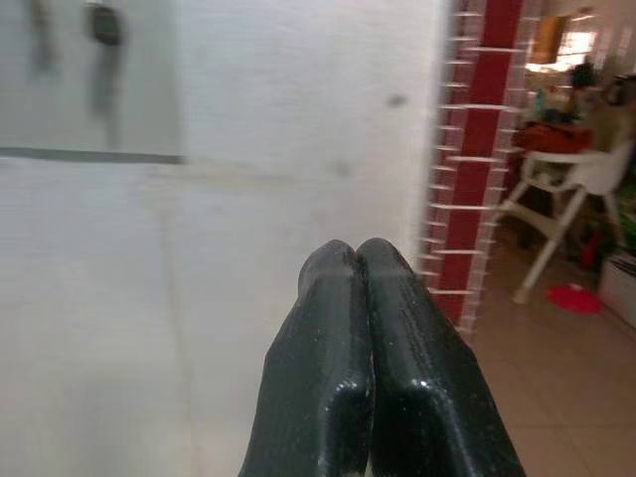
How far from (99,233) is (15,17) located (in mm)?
227

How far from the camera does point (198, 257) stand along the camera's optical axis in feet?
1.58

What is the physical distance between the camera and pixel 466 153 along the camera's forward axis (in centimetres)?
39.8

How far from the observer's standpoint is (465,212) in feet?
1.38

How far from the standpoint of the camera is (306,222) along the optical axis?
1.522ft

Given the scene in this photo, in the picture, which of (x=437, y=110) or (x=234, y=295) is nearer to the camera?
(x=437, y=110)

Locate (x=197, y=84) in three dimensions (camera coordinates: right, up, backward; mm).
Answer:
(-123, 154, -406)

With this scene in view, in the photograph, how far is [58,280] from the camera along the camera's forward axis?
0.50 metres

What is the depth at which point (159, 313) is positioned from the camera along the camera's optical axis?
0.51 m

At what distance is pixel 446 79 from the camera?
0.38 m

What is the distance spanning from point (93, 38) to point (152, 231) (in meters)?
0.21

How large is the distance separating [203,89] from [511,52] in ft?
0.98

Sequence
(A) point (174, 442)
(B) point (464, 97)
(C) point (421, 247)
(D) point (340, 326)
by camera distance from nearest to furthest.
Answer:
1. (D) point (340, 326)
2. (B) point (464, 97)
3. (C) point (421, 247)
4. (A) point (174, 442)

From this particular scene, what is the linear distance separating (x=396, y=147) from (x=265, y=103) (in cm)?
14.5

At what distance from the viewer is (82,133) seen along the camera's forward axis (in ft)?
1.39

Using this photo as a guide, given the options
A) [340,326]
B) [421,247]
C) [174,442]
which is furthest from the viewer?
[174,442]

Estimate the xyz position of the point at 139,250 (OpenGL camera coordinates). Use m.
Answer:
(-0.215, -0.018, -0.481)

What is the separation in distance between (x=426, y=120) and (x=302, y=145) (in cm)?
13.3

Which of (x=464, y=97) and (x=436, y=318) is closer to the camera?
(x=436, y=318)

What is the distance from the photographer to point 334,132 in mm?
425

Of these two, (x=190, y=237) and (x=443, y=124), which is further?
(x=190, y=237)

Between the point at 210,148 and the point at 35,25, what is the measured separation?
19.5cm

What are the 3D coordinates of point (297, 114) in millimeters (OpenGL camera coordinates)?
(-21, 127, -418)
